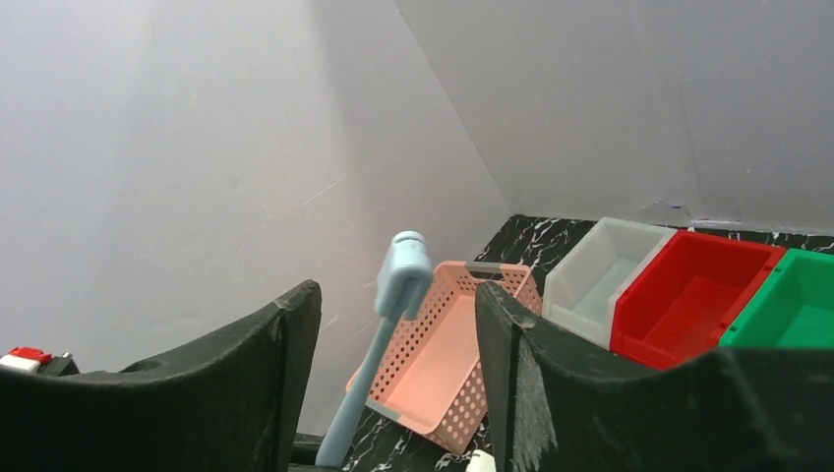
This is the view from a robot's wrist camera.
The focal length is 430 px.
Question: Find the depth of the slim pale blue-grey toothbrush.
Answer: The slim pale blue-grey toothbrush lies at roughly 14.1 centimetres from the camera.

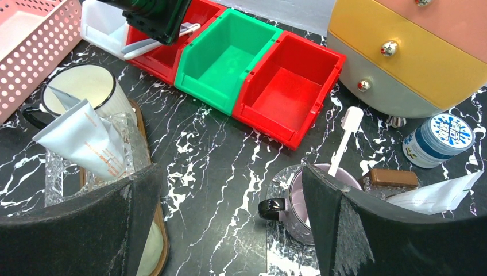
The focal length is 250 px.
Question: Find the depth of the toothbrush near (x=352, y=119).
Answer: The toothbrush near (x=352, y=119) lies at roughly 28.1 centimetres from the camera.

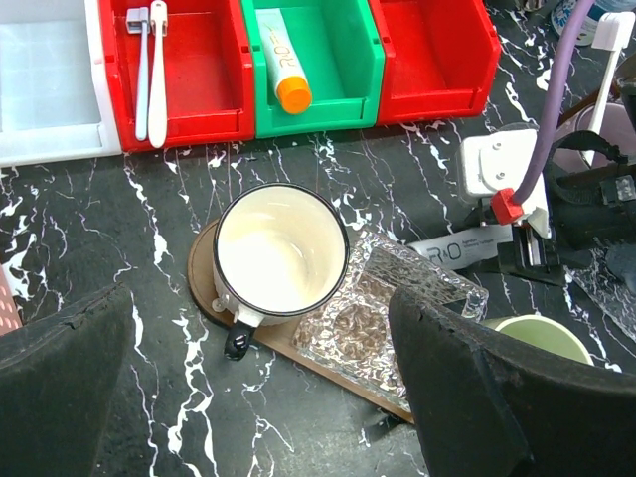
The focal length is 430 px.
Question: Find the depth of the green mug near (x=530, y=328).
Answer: The green mug near (x=530, y=328) lies at roughly 30.0 centimetres from the camera.

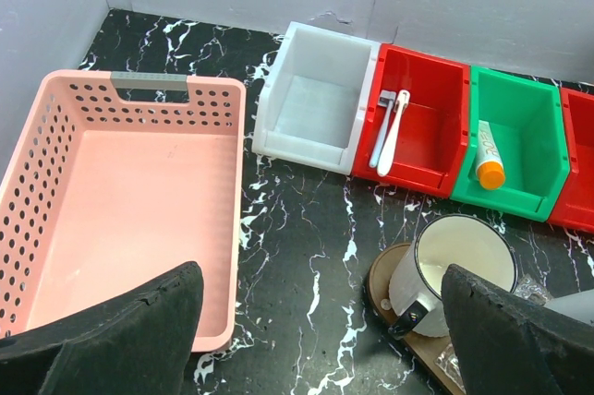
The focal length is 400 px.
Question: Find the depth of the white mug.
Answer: The white mug lies at roughly 34.2 centimetres from the camera.

